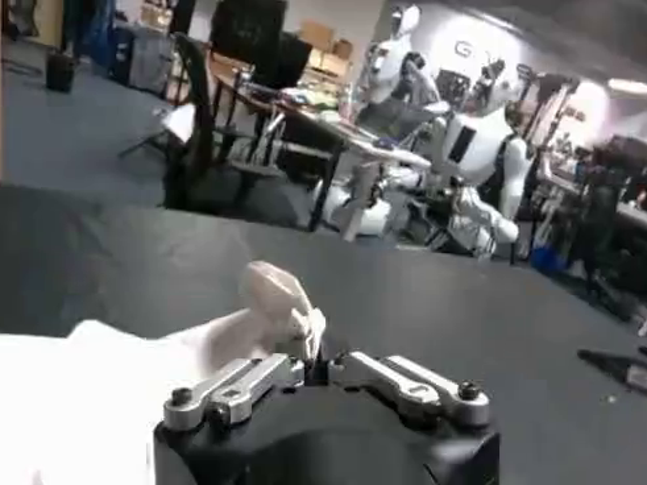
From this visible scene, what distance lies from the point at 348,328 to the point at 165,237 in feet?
0.779

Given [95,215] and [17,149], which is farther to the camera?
[17,149]

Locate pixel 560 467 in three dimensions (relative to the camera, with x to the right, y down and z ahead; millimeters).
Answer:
(193, 184, 368)

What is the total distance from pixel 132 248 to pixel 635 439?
1.762ft

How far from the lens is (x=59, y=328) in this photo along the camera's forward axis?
1.051 ft

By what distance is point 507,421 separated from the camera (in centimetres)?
40.1

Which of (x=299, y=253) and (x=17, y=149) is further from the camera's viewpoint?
(x=17, y=149)

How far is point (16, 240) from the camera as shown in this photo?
15.83 inches

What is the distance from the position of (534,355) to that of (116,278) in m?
0.473

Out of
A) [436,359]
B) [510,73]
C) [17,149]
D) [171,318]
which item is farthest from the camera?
[17,149]

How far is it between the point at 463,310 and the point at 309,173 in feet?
11.579

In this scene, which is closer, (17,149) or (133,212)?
(133,212)

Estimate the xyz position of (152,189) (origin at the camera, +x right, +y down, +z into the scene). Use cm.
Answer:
(-114.4, -35.5, 281.5)

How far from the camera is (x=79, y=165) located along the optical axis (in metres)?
2.787

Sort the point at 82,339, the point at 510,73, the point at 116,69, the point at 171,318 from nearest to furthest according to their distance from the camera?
the point at 82,339, the point at 171,318, the point at 510,73, the point at 116,69

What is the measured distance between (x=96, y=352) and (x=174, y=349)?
55 millimetres

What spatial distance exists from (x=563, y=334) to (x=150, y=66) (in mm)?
5986

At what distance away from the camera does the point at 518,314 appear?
0.623 m

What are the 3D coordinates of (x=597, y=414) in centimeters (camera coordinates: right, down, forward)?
(27.5, 17.4, 45.8)

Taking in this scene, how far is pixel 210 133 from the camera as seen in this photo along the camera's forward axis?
1582 millimetres

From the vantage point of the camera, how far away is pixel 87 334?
1.030 ft

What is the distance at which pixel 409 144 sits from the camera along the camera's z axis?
1920 millimetres

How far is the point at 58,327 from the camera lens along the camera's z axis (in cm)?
32.1
